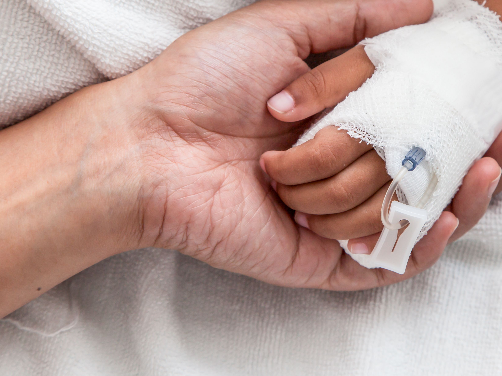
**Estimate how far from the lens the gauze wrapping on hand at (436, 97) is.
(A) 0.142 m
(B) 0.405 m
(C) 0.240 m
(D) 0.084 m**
C

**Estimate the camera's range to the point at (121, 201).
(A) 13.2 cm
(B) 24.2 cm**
B

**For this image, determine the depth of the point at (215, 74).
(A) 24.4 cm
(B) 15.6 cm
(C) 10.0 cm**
A

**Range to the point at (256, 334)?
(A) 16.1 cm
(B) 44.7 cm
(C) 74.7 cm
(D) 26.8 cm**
D

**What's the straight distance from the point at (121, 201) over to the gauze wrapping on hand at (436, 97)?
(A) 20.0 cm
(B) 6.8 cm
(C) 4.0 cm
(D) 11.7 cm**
D

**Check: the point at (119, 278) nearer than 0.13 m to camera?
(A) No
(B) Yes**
A

